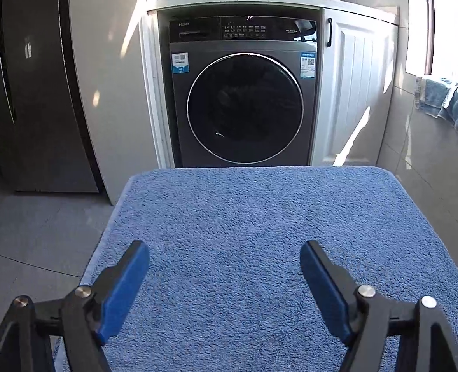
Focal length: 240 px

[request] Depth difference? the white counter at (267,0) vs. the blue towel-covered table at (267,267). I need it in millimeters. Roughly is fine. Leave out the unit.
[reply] 406
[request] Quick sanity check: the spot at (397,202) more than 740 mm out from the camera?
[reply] No
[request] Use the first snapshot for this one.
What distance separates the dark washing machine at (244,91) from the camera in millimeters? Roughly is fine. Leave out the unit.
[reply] 894
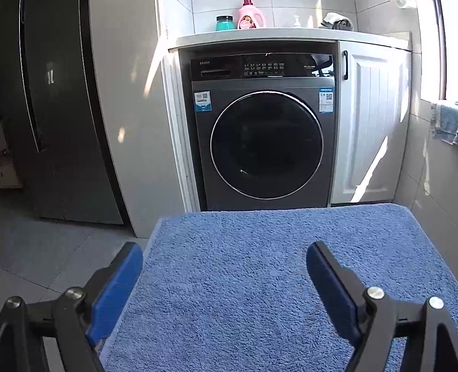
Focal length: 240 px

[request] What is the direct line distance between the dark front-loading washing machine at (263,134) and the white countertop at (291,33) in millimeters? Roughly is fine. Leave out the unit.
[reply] 443
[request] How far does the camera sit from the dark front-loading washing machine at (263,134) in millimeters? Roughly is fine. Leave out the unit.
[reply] 961
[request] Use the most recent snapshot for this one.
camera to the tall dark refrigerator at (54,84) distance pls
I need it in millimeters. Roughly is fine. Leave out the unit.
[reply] 895
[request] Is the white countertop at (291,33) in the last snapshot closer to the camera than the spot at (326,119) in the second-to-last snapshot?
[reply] Yes
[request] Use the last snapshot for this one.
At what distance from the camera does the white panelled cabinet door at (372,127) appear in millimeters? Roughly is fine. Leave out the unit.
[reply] 942
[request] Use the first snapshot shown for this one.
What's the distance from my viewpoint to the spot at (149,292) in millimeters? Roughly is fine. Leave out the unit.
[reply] 272
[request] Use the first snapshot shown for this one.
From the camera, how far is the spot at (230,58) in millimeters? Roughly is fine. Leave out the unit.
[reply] 820
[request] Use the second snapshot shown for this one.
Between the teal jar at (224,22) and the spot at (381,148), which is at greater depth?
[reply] teal jar at (224,22)
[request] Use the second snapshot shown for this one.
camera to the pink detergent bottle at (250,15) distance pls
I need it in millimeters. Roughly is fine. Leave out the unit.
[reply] 1172
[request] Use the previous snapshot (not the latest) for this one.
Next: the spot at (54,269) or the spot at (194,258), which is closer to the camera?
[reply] spot at (194,258)
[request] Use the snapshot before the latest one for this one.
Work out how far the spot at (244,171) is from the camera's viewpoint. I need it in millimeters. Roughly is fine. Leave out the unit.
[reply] 493
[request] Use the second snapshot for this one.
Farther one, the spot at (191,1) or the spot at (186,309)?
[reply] spot at (191,1)
